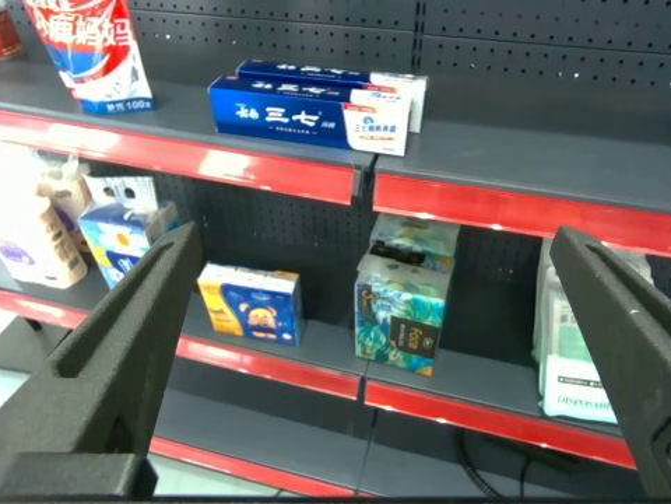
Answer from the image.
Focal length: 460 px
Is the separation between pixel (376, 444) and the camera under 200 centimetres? yes
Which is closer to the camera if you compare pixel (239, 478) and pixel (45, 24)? pixel (45, 24)
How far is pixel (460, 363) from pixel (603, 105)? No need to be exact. 45 centimetres
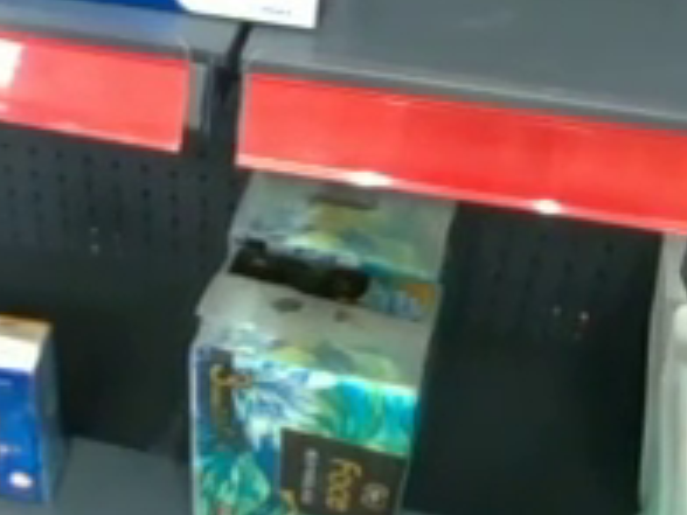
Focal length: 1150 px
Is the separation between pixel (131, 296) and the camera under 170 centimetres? yes
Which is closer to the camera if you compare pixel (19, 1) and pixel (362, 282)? pixel (19, 1)
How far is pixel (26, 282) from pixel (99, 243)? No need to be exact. 7 centimetres
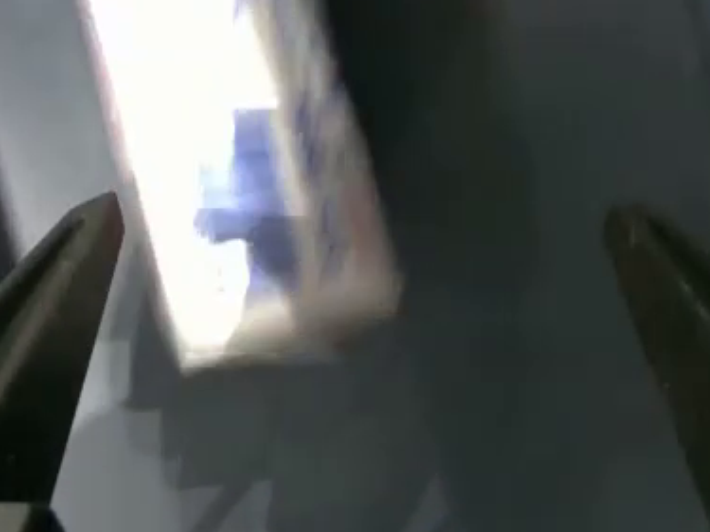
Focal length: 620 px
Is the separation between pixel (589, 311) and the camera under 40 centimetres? yes
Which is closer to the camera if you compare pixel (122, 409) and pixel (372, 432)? pixel (122, 409)
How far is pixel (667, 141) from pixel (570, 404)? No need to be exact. 9 centimetres
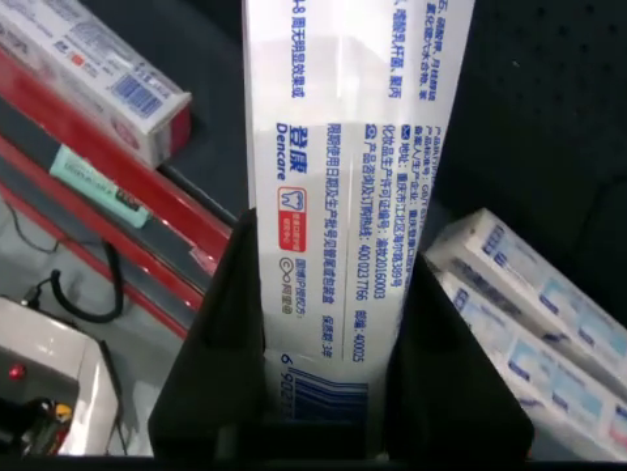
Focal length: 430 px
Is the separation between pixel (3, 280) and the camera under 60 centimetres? no
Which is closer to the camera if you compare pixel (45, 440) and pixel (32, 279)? pixel (45, 440)
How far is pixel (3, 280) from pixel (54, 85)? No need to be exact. 100 centimetres
